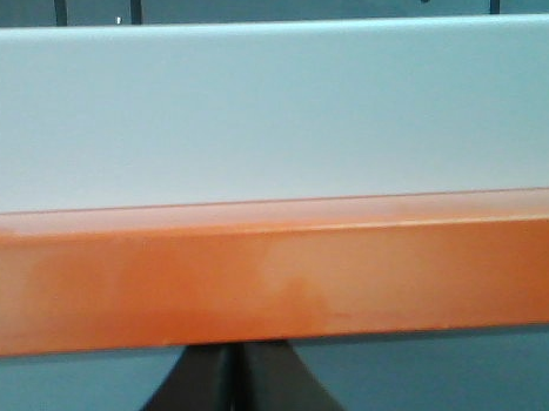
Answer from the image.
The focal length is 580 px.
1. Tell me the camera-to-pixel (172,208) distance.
14.0 centimetres
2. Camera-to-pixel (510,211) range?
12.8 centimetres
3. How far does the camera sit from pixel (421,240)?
10.8 centimetres
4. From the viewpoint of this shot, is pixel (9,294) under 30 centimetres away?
yep
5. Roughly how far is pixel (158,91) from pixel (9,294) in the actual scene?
5.9 centimetres
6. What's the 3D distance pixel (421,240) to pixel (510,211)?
3.1 centimetres
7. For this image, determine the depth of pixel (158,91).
14.0 centimetres
